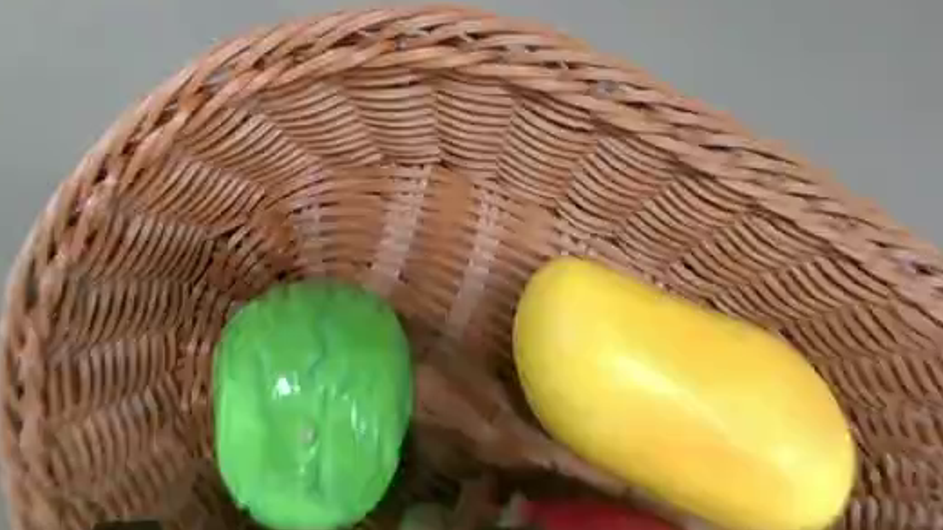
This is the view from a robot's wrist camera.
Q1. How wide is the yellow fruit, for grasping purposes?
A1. roughly 5.8 cm

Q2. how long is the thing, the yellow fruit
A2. roughly 11.2 cm

